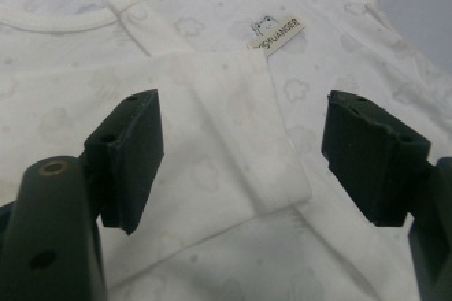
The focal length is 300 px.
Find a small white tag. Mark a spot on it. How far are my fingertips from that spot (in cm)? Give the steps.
Where the fingertips would meet: at (236, 128), depth ≈ 10.8 cm
Small white tag: at (282, 32), depth ≈ 17.8 cm
Ahead = object depth - fingertip depth = 17.8 - 10.8 = 7.0 cm
Right of the fingertips ≈ 3.1 cm
Down from the fingertips ≈ -6.1 cm
Straight-line distance = √(ahead² + right² + down²) = √(7.0² + 3.1² + (-6.1)²) = 9.8 cm
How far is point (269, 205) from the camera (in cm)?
13.5
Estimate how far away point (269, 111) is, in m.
0.151
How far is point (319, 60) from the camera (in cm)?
17.6
